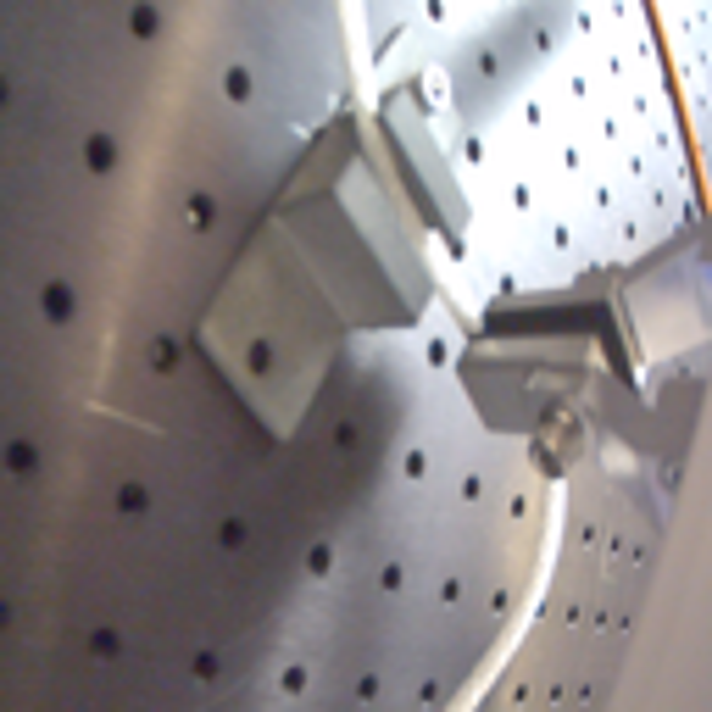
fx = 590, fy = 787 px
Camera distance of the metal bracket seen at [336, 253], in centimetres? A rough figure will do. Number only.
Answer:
12
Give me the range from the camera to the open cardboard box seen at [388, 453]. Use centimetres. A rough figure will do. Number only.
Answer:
not in view
